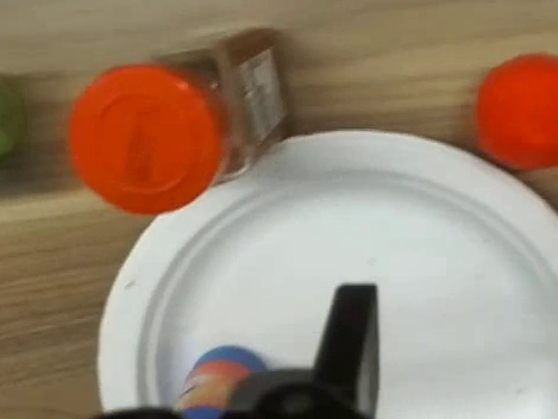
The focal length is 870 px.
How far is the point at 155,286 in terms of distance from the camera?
1.214 feet

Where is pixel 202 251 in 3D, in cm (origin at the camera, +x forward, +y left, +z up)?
(37.2, 3.0, -1.7)

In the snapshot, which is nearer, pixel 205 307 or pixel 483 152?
pixel 483 152

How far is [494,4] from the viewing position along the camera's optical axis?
331 millimetres

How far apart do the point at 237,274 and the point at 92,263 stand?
0.208 ft

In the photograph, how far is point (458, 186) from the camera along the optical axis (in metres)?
0.336

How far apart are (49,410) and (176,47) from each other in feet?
0.586

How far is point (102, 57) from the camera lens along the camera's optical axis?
14.55 inches

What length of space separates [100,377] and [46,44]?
0.139 meters

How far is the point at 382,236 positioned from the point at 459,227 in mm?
33

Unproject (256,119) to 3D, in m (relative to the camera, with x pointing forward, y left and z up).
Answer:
(0.294, 0.007, 0.030)

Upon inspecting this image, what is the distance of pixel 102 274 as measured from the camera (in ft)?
1.308

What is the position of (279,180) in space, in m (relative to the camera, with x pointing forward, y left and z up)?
(0.349, -0.001, 0.011)

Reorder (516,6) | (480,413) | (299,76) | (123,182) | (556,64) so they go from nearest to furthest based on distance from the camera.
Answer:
(123,182) < (556,64) < (516,6) < (299,76) < (480,413)

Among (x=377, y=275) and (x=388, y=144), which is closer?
(x=388, y=144)

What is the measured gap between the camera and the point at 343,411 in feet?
0.375

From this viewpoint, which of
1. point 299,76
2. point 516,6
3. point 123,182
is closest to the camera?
point 123,182

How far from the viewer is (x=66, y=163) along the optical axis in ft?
1.268

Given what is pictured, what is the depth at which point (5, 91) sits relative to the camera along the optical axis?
37.2 centimetres

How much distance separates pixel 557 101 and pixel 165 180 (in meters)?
0.136

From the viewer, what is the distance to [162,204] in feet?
0.871

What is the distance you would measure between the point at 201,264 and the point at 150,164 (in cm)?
12.1

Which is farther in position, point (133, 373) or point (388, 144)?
point (133, 373)
